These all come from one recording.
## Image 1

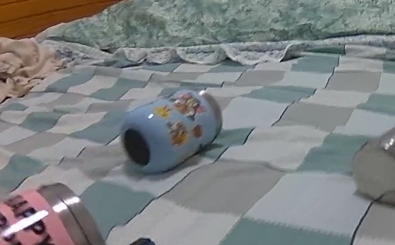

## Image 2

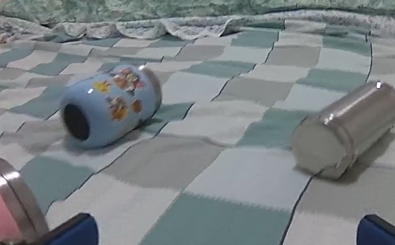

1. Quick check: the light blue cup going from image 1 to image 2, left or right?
Left.
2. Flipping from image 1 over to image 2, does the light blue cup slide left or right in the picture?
Left.
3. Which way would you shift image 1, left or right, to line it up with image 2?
Left.
